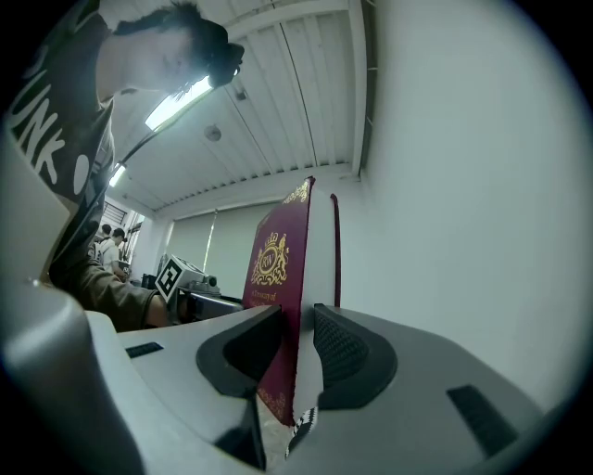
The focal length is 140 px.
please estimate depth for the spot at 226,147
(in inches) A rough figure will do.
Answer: 70
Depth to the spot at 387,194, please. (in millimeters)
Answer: 1255
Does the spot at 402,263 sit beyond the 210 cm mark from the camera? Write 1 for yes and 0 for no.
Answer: 0
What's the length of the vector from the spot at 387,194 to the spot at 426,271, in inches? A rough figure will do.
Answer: 34
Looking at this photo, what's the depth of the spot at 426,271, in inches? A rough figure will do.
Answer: 28
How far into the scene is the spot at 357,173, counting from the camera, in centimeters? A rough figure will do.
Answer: 196
